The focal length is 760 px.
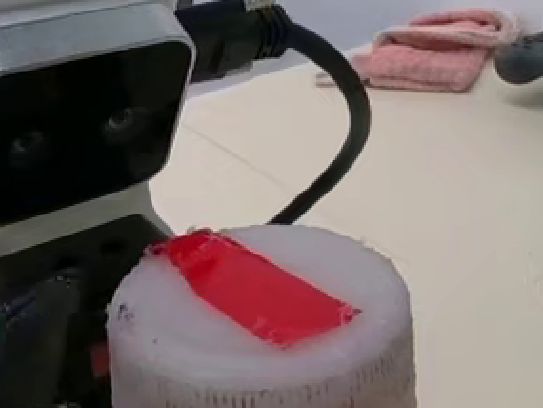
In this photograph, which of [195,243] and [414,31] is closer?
[195,243]

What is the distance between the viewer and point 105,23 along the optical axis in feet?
0.442

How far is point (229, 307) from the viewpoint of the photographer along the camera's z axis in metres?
0.101

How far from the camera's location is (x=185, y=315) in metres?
0.101

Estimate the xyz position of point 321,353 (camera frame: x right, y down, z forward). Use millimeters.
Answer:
(6, 18, 90)

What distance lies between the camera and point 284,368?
8.8 centimetres

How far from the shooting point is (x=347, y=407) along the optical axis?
9.0cm

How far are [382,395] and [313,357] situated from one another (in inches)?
0.43

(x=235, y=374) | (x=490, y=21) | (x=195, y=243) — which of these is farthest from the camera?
(x=490, y=21)

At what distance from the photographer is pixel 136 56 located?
0.134 m

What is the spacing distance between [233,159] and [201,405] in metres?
0.612

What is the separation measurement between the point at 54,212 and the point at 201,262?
6.2cm

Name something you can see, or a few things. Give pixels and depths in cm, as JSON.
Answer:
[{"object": "cap", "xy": [260, 338], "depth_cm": 9.4}]

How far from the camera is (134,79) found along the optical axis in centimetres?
13.9

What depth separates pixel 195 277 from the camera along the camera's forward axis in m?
0.109

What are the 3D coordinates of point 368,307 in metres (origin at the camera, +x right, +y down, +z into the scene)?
(0.013, 0.014, 0.098)

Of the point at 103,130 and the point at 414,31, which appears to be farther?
the point at 414,31
